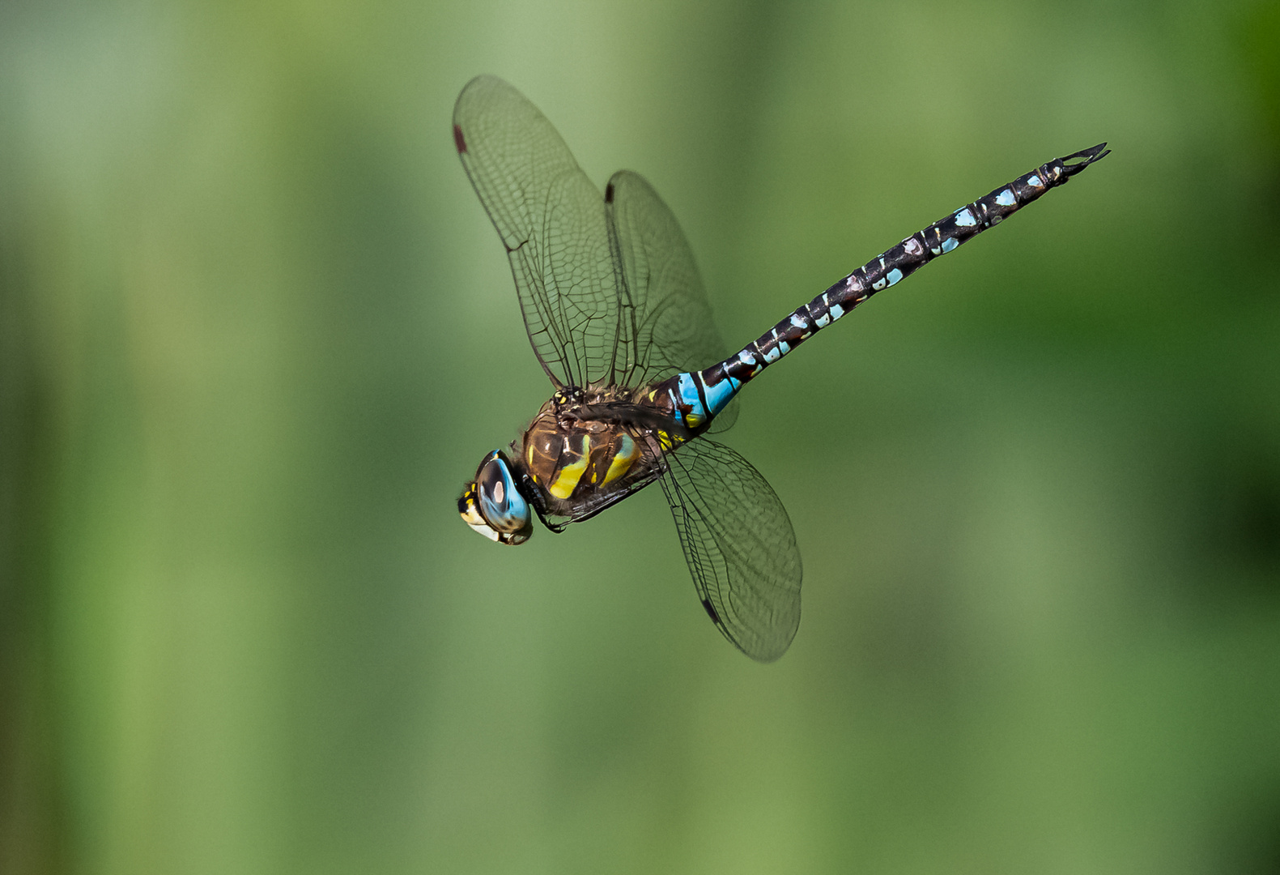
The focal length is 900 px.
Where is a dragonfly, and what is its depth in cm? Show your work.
Position in the image: (653, 357)
Opposite edges: (489, 76), (791, 639)
Apparent size = sqrt((791 - 489)**2 + (639 - 76)**2) = 639 px
True size ~ 5.5 cm
Distance = focal length * true size / apparent size = 900 * 5.5 / 639 = 7.7 cm
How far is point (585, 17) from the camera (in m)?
0.095
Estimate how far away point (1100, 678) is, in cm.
7.7
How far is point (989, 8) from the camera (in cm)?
9.1
